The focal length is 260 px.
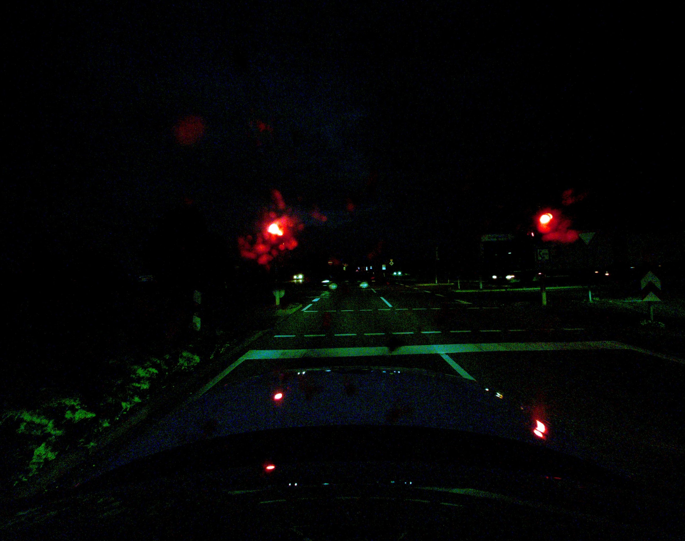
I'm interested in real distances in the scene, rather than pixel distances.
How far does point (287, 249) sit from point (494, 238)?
46.9 feet

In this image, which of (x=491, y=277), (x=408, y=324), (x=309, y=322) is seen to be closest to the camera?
(x=408, y=324)

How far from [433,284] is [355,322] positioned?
1934 cm

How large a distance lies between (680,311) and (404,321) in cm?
884

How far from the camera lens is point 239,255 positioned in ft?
115

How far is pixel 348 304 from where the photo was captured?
37.7 feet

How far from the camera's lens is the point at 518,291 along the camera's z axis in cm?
1605

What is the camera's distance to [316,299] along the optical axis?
1423cm

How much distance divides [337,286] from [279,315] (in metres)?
12.8

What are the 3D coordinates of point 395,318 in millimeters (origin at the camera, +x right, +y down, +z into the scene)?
(1524, 1523, 8046)

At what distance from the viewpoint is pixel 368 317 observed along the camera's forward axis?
322 inches

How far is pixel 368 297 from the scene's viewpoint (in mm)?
14303

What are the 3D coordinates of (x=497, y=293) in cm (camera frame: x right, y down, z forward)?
(899, 144, 1534)

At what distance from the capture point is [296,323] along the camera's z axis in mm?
7475

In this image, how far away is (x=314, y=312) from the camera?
31.2 feet

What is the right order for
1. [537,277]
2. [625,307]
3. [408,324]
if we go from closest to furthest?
1. [408,324]
2. [625,307]
3. [537,277]

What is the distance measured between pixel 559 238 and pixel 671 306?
15.4 meters

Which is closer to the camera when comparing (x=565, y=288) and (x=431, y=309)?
(x=431, y=309)

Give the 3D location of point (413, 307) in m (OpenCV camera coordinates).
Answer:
(2.67, 1.53, 10.40)

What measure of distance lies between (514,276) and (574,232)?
13019 mm

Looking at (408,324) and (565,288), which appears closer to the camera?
(408,324)

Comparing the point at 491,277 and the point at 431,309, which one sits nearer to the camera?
the point at 431,309

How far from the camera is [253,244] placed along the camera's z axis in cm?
3562
